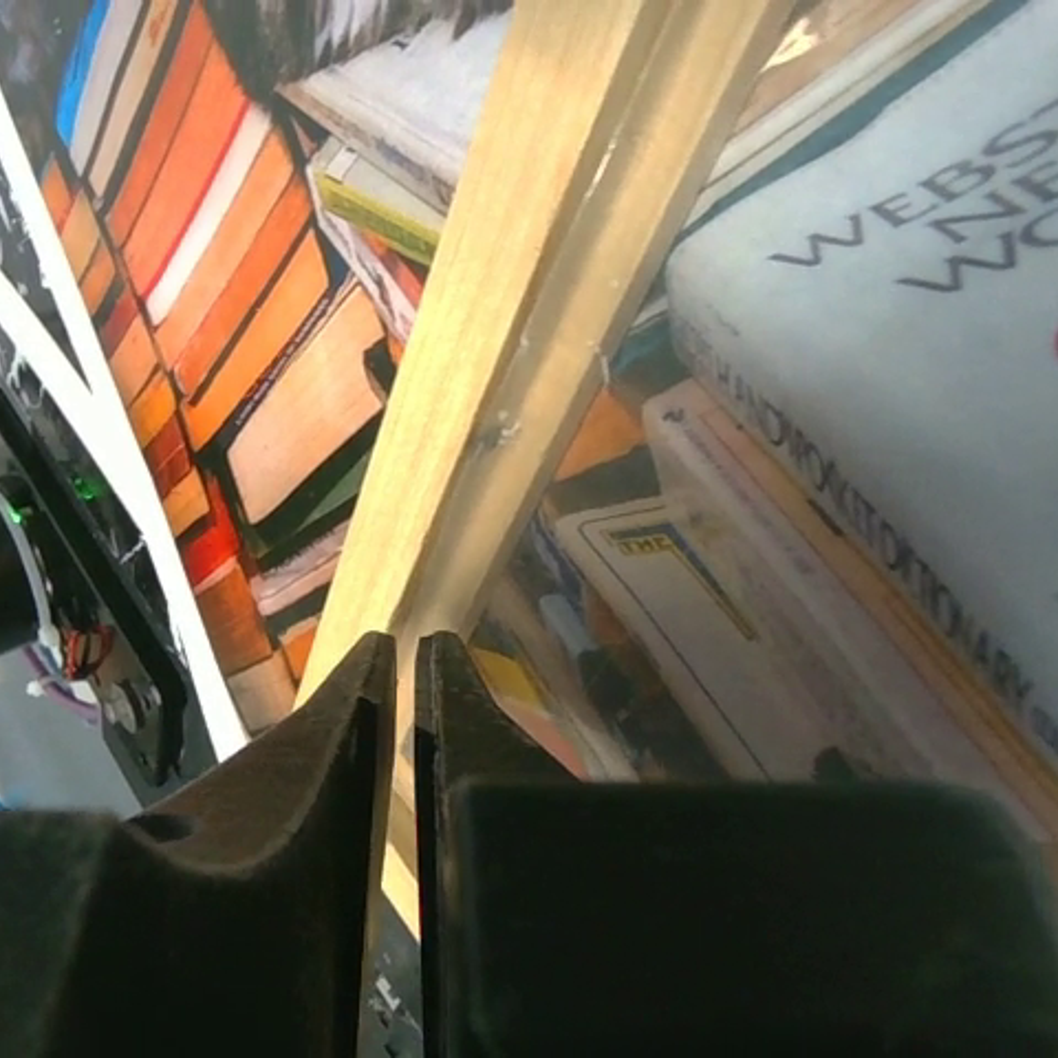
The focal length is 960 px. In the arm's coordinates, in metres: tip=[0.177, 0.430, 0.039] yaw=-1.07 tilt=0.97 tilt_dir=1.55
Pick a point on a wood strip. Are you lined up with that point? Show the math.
Wood strip: at (633, 71)
Spot straight below the gripper: (479, 618)
Error right in the picture ≈ 0.034 m
Error up in the picture ≈ 0.082 m
Picture right, in the arm's axes = (cos(yaw), sin(yaw)) = (cos(-1.07), sin(-1.07)) = (0.480, -0.877)
Picture up, in the arm's axes = (-sin(yaw), cos(yaw)) = (0.877, 0.480)
Move = error right × picture right + error up × picture up = 0.034 × (0.480, -0.877) + 0.082 × (0.877, 0.480) = (0.088, 0.010) m
Goal = tip + move = (0.177, 0.430) + (0.088, 0.010) = (0.265, 0.440) m
Distance to move = √(0.088² + 0.010²) = 0.089 m
Lined up (within 0.02 m)? 0.089 ≥ 0.02, so no
